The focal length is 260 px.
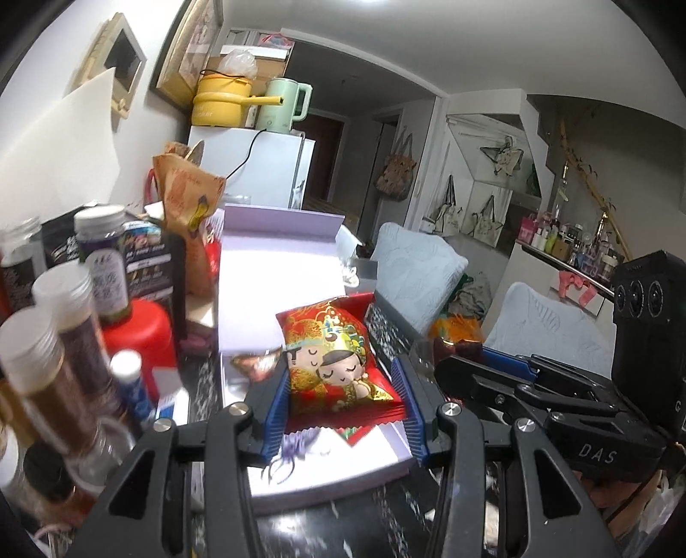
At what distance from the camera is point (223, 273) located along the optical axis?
1.319 feet

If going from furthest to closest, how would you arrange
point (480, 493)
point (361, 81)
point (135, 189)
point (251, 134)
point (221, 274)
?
1. point (361, 81)
2. point (251, 134)
3. point (135, 189)
4. point (221, 274)
5. point (480, 493)

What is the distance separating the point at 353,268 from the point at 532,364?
426 millimetres

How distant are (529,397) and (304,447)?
0.281 metres

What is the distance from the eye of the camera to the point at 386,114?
8.070 feet

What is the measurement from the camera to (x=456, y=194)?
81.90 inches

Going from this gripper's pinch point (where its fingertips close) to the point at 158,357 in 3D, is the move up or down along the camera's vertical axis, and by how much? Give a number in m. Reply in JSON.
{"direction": "down", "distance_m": 0.037}

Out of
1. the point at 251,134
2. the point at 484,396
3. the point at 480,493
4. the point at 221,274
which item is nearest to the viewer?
the point at 480,493

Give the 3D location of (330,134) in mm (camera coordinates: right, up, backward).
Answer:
(-162, 2332, -3453)

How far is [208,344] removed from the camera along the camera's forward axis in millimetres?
400

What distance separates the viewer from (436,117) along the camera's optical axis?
5.489 feet

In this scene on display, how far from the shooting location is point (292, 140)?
2.973ft

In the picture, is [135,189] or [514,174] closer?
[135,189]

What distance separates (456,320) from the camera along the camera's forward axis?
1642 mm

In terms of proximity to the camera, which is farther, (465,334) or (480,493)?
(465,334)

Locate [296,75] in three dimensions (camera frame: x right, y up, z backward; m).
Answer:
(-0.445, 2.119, -1.928)

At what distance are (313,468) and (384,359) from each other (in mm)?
293

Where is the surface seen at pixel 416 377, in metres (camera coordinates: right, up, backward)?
(0.030, -0.035, -0.097)

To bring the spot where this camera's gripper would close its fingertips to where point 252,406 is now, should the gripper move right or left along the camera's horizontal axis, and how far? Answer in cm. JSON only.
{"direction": "left", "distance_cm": 3.0}

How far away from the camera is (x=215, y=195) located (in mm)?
307

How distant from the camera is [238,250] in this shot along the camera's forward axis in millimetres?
430

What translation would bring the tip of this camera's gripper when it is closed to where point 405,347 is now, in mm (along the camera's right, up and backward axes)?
(148, -97, -455)

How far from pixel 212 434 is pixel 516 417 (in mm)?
119

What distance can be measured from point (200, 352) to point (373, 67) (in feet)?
7.180

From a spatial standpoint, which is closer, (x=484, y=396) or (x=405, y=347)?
(x=484, y=396)

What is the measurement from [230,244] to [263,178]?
631 millimetres

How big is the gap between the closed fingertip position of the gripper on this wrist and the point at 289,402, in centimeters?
4.2
